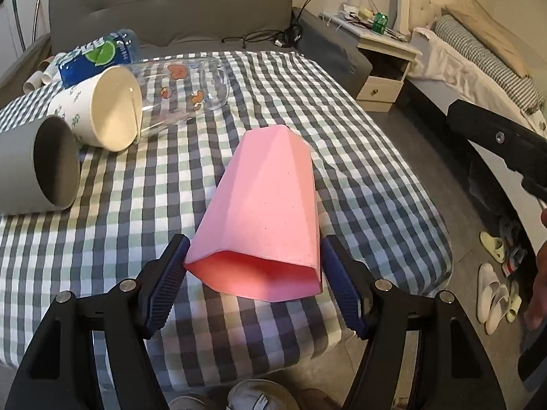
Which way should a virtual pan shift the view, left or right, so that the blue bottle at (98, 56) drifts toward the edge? right
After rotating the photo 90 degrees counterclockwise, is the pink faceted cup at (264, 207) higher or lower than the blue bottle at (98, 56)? higher
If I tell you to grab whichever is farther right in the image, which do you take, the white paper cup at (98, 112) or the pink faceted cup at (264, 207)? the pink faceted cup
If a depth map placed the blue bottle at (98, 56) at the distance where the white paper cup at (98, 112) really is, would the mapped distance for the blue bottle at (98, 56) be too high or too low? too low
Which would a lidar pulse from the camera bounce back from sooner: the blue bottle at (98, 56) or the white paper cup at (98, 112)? the white paper cup
